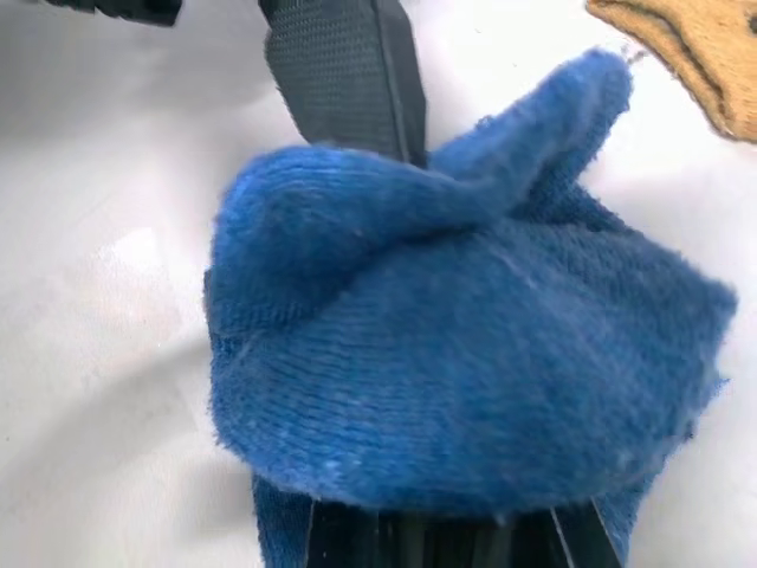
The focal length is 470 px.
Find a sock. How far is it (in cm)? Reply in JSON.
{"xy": [474, 354], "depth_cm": 5.5}
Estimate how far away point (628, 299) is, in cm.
6.5
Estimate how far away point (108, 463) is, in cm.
10.4
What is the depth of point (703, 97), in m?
0.133
